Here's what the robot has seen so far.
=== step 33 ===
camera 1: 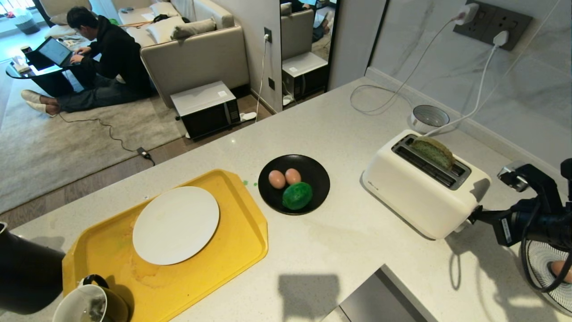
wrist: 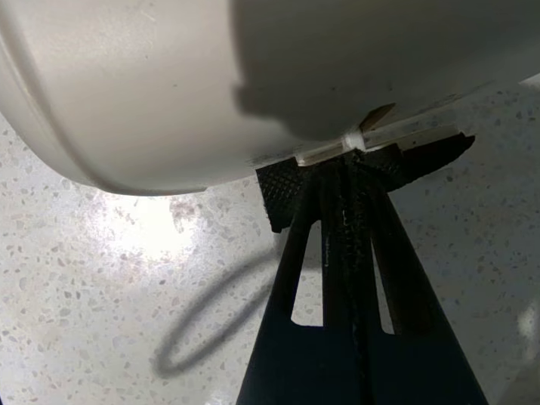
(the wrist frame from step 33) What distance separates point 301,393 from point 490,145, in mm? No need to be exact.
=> 203 mm or so.
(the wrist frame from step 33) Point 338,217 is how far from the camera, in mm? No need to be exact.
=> The depth is 103 mm.
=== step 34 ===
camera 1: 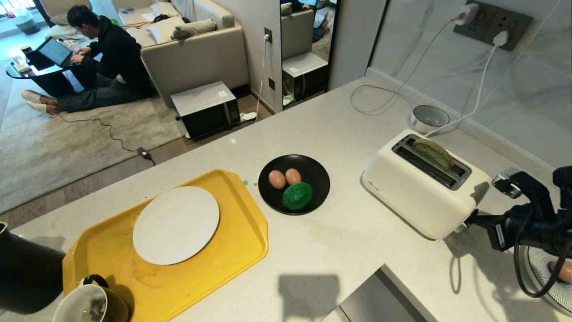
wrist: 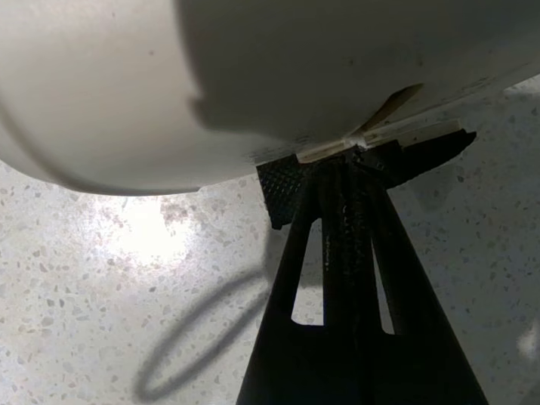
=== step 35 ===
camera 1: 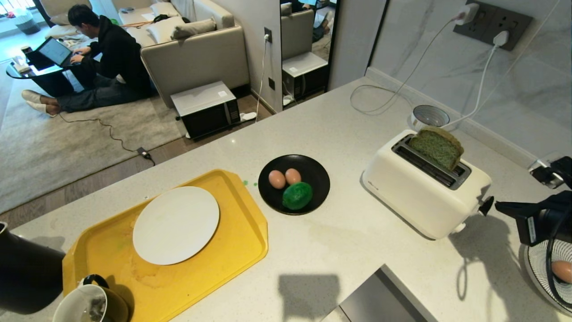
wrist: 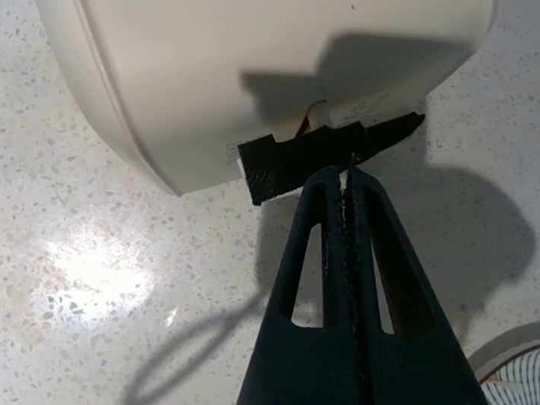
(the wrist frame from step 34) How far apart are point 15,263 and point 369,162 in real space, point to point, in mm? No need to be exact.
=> I'd say 182 mm.
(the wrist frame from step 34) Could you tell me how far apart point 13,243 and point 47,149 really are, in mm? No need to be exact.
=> ~182 mm
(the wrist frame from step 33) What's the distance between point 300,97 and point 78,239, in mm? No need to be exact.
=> ~196 mm
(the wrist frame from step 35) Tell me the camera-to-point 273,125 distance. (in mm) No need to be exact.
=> That's 138 mm.
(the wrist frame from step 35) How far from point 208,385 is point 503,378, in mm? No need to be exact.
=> That's roughly 176 mm.
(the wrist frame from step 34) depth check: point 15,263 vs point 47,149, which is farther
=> Farther: point 15,263
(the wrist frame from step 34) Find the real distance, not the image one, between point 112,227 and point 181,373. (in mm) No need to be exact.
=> Close to 75 mm.
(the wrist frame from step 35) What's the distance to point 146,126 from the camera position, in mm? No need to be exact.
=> I'd say 126 mm.
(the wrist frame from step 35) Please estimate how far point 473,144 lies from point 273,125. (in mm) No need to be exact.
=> I'd say 208 mm.
